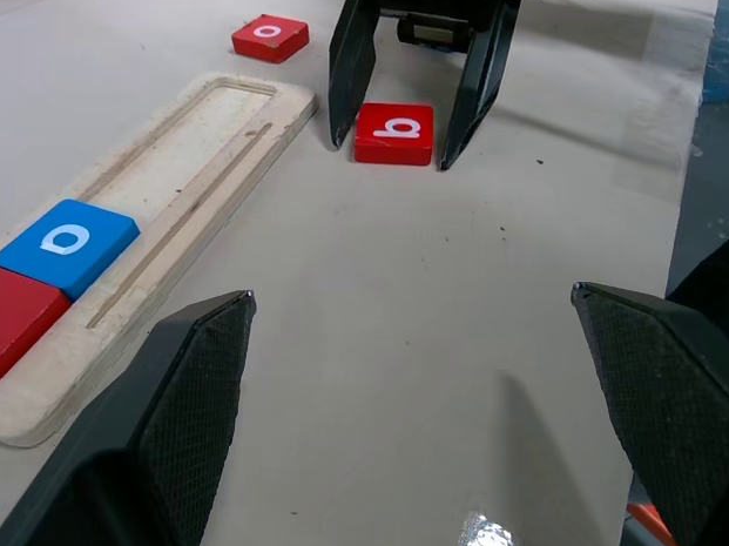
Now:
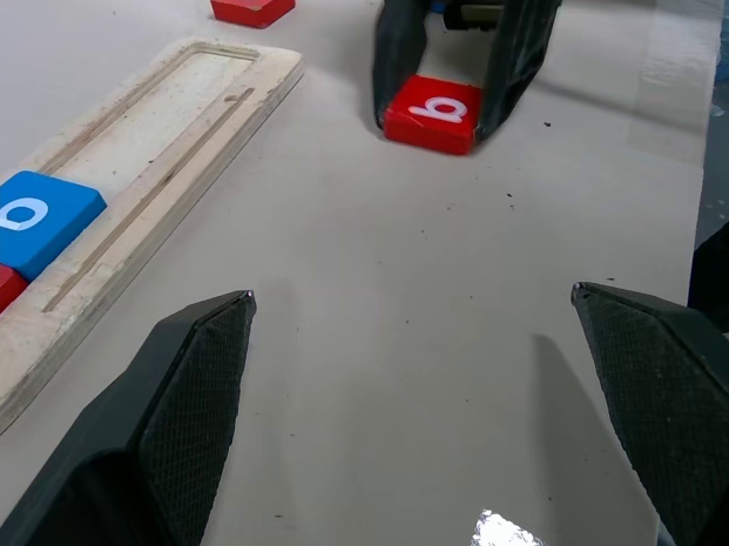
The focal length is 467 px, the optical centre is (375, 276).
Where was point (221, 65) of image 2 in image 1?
[241, 99]
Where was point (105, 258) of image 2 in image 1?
[139, 281]
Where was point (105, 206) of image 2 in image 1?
[138, 232]
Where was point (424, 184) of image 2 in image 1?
[425, 217]
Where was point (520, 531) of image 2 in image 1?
[501, 530]
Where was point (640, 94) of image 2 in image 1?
[626, 134]
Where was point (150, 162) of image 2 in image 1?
[178, 192]
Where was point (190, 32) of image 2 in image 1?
[213, 67]
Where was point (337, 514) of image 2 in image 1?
[344, 511]
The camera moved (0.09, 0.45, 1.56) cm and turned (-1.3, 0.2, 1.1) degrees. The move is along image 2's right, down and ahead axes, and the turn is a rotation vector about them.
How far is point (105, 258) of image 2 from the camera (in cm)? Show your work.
In image 1: (139, 281)
Lens distortion: small
Without the rotation = (139, 281) rotated by (1.3, -0.2, -1.1) degrees = (137, 275)
Disparity in x = 137 - 105 = 32 px
Pixels from centre = 137 - 375 = -238 px
Depth = (focal length * move right - pixels from centre * move ahead) / disparity = (467 * 0.09 - (-238) * 1.56) / 32 = (42.03 - (-371.28)) / 32 = 413.31 / 32 = 12.9 cm
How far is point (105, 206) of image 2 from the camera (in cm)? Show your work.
In image 1: (138, 232)
Lens distortion: small
Without the rotation = (138, 232) rotated by (1.3, -0.2, -1.1) degrees = (134, 226)
Disparity in x = 134 - 105 = 29 px
Pixels from centre = 134 - 375 = -241 px
Depth = (focal length * move right - pixels from centre * move ahead) / disparity = (467 * 0.09 - (-241) * 1.56) / 29 = (42.03 - (-375.96)) / 29 = 417.99 / 29 = 14.4 cm
